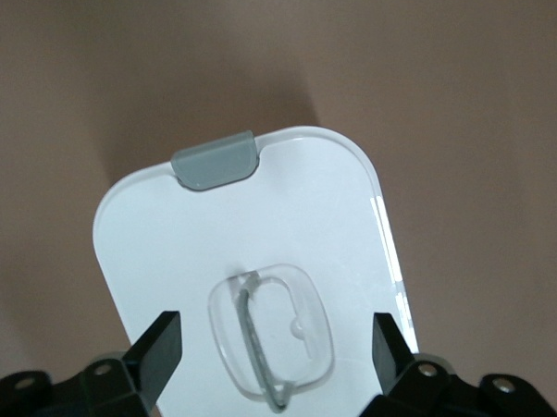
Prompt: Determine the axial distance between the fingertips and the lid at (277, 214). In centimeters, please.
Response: The lid at (277, 214) is 12.4 cm ahead.

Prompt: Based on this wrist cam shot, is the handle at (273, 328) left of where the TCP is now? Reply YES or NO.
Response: YES.

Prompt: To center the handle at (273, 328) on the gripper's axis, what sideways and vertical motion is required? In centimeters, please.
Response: Move 1.2 cm to the left and 6.2 cm down.

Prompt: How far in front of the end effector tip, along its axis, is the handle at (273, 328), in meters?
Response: Approx. 0.139 m.

